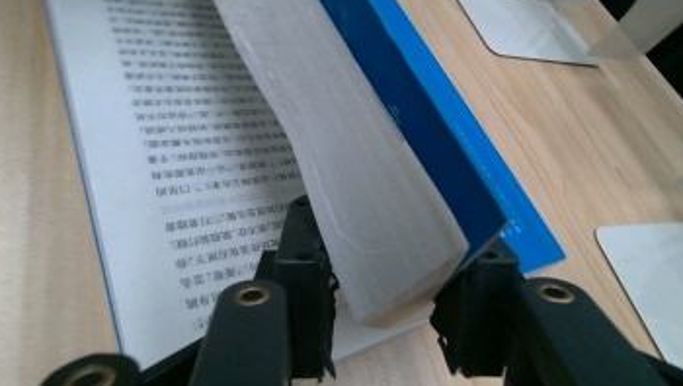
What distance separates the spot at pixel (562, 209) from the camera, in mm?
~245 mm.

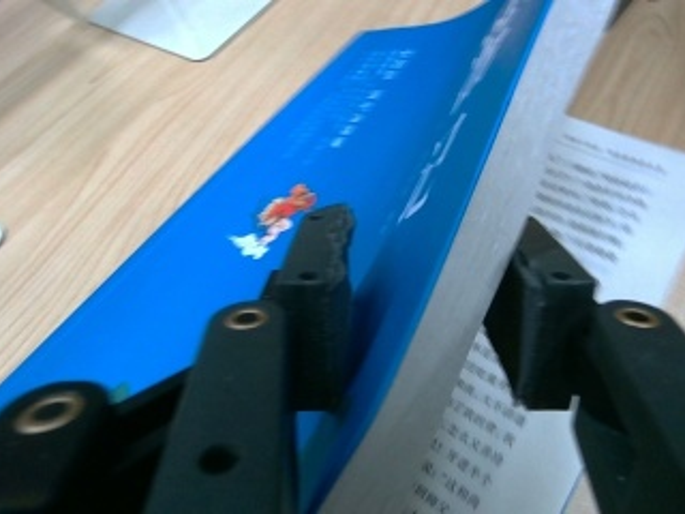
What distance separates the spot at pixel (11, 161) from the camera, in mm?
~287 mm.

